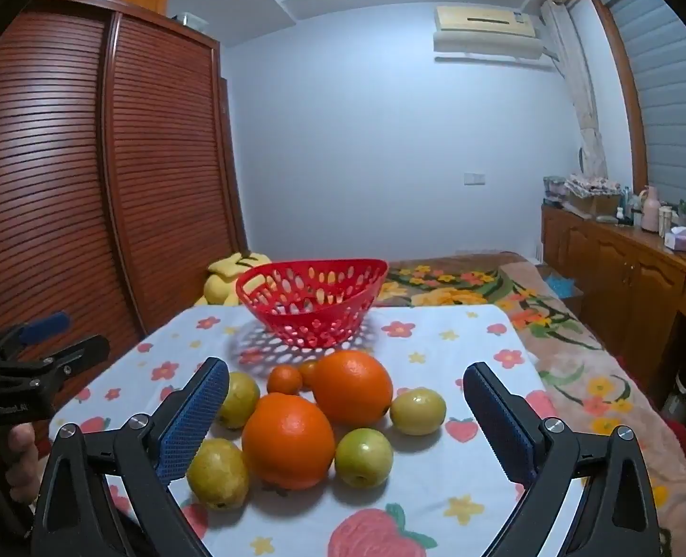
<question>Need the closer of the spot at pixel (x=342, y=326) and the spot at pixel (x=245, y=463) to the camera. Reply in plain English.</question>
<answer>Between the spot at pixel (x=245, y=463) and the spot at pixel (x=342, y=326), the nearer to the camera turns out to be the spot at pixel (x=245, y=463).</answer>
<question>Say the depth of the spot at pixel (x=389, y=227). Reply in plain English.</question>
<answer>The distance between the lens and the spot at pixel (x=389, y=227) is 2.221 m.</answer>
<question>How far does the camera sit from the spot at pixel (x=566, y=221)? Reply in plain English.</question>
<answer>In camera coordinates, the spot at pixel (x=566, y=221) has a depth of 1.490 m.</answer>
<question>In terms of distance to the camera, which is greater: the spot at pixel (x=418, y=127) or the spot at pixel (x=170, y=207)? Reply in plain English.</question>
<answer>Of the spot at pixel (x=418, y=127) and the spot at pixel (x=170, y=207), the camera is farther from the spot at pixel (x=418, y=127).</answer>
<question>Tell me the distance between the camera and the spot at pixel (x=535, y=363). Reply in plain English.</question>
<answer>The camera is separated from the spot at pixel (x=535, y=363) by 0.651 m.</answer>
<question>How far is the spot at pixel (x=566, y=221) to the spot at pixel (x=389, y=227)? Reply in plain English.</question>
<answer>The Euclidean distance from the spot at pixel (x=566, y=221) to the spot at pixel (x=389, y=227) measures 1.341 m.</answer>
